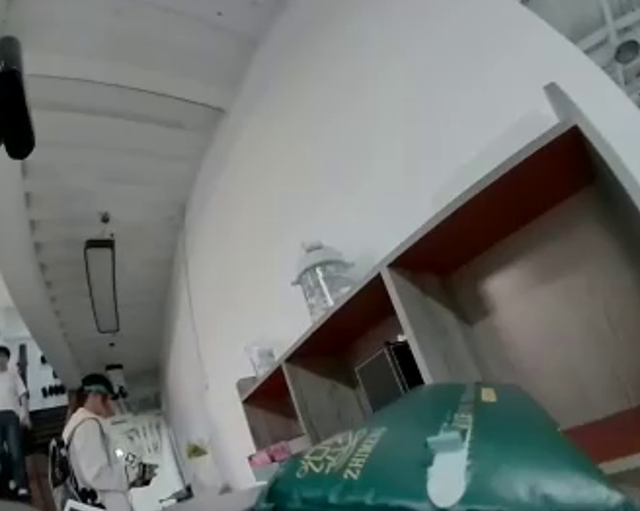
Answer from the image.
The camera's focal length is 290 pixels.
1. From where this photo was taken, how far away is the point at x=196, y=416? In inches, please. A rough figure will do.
Around 76 inches
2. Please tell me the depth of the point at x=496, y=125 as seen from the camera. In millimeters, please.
Around 376 millimeters
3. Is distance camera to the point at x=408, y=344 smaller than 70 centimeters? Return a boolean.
True
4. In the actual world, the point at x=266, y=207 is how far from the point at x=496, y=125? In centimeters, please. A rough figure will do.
Around 73 centimeters
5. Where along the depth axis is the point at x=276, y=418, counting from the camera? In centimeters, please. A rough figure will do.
Around 75 centimeters
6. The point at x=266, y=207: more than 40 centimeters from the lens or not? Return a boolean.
True
